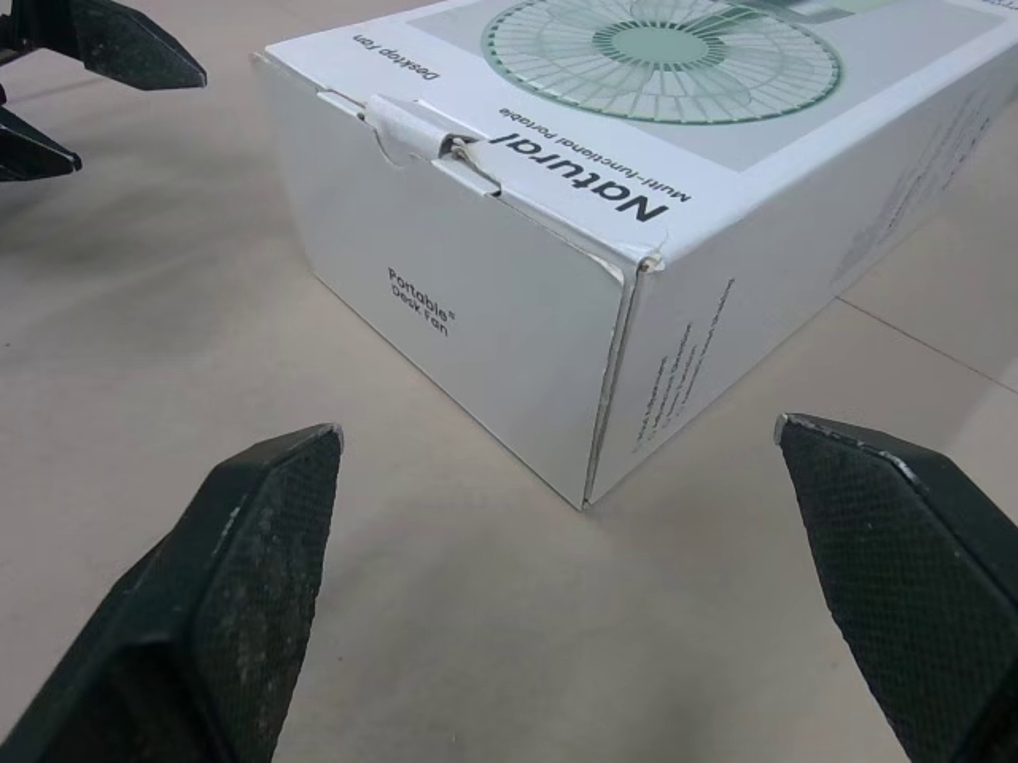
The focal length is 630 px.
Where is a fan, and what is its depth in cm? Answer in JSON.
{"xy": [673, 62], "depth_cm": 19.7}
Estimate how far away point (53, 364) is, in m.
0.217
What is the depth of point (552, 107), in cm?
17.4
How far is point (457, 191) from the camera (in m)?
0.154
